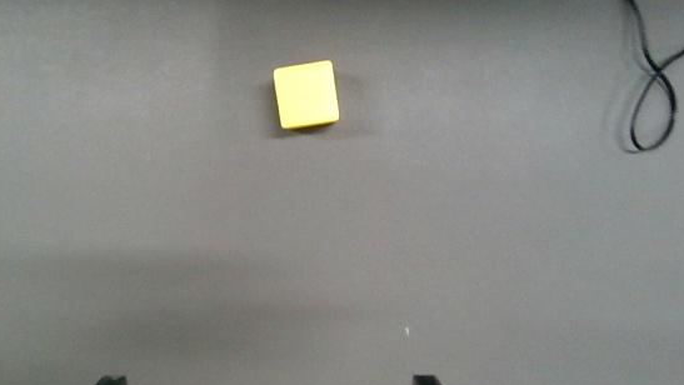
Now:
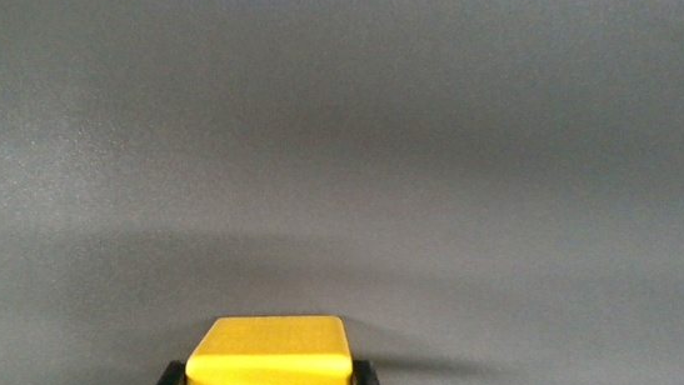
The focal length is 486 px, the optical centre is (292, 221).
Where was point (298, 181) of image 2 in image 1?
[313, 7]
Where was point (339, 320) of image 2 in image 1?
[333, 66]
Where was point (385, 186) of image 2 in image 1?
[351, 8]
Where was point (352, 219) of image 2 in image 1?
[337, 23]
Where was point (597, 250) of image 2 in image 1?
[444, 31]
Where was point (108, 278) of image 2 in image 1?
[232, 56]
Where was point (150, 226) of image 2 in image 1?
[249, 32]
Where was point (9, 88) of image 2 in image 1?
out of view
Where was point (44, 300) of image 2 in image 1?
[204, 68]
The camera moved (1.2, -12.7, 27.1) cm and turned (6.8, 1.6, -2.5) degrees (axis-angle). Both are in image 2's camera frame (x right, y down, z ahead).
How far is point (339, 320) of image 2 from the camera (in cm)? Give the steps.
Match in image 1: (333, 66)
Lens distortion: small
Corrected for the turn = (333, 66) rotated by (-6.8, -1.6, 2.5) degrees = (324, 129)
Disparity in y = 129 − 320 = -191 px
Pixels from centre = 129 − 221 = -92 px
Depth = (focal length × move down − pixels from centre × move ahead) ÷ disparity = (486 × (-12.7) − (-92) × 27.1) ÷ (-191) = (-6172.2 − (-2493.2)) ÷ (-191) = -3679 ÷ (-191) = 19.3 cm
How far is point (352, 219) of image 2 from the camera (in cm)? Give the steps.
Match in image 1: (337, 23)
Lens distortion: small
Corrected for the turn = (337, 23) rotated by (-6.8, -1.6, 2.5) degrees = (329, 90)
Disparity in y = 90 − 219 = -129 px
Pixels from centre = 90 − 221 = -131 px
Depth = (focal length × move down − pixels from centre × move ahead) ÷ disparity = (486 × (-12.7) − (-131) × 27.1) ÷ (-129) = (-6172.2 − (-3550.1)) ÷ (-129) = -2622.1 ÷ (-129) = 20.3 cm
